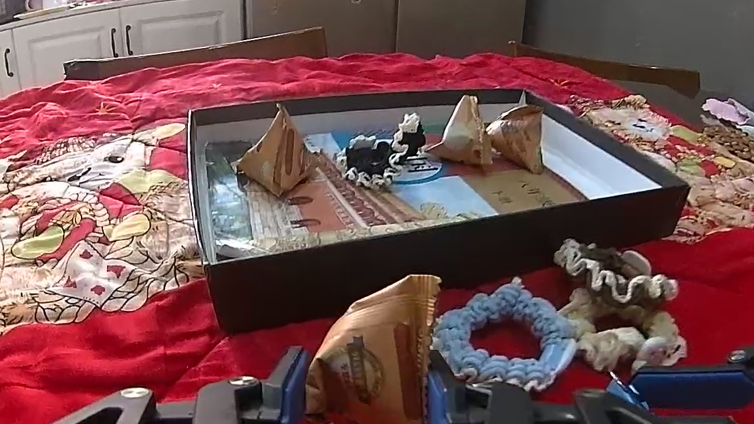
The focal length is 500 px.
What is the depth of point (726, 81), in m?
0.894
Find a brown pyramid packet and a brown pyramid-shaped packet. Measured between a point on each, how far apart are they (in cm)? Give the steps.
Brown pyramid packet: pixel (370, 365), depth: about 14.2 cm
Brown pyramid-shaped packet: pixel (277, 163), depth: about 31.4 cm
Gap in the image plane: about 10.3 cm
Depth gap = 31.4 - 14.2 = 17.2 cm
Total distance = sqrt(gap in the image plane^2 + depth gap^2) = sqrt(10.3^2 + 17.2^2) = 20.0 cm
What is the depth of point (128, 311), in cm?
23.2
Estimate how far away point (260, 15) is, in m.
1.346
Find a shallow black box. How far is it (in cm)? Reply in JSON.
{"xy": [274, 289], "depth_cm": 22.0}
